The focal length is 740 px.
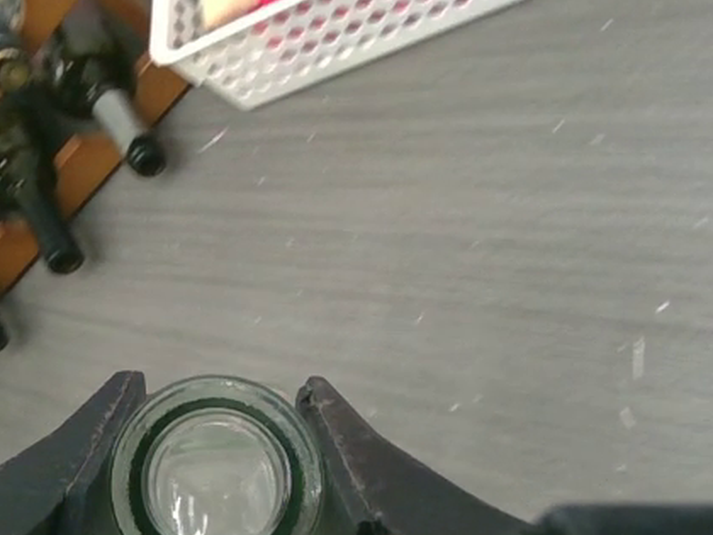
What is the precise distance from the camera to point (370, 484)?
8.8 cm

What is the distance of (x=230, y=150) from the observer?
0.509m

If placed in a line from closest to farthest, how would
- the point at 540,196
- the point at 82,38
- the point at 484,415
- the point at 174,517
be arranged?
the point at 174,517 < the point at 484,415 < the point at 540,196 < the point at 82,38

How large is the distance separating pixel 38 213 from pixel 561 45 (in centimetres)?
36.8

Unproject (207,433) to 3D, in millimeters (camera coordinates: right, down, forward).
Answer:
(-22, 24, 105)

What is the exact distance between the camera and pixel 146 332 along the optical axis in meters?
0.493

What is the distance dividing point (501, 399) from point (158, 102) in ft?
1.098

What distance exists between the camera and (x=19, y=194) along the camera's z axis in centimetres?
53.0

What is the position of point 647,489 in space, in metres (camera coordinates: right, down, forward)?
(0.120, 0.094, 0.327)

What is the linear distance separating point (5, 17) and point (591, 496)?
0.424 metres

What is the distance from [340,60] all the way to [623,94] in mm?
164

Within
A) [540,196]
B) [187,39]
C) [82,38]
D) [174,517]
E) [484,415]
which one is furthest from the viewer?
[82,38]

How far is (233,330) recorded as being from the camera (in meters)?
0.458

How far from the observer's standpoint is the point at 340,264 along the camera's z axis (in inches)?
17.14

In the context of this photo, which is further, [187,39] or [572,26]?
[187,39]

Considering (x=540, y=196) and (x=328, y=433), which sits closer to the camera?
(x=328, y=433)

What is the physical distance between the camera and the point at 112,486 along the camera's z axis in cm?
10.1

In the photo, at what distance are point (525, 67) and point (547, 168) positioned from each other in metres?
0.063

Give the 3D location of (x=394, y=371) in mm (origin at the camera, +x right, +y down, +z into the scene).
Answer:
(19, 55, 398)

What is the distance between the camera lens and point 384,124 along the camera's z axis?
1.483ft

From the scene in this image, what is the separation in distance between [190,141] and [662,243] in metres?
0.321

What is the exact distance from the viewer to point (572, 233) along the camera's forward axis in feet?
1.241

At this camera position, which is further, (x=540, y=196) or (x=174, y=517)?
(x=540, y=196)
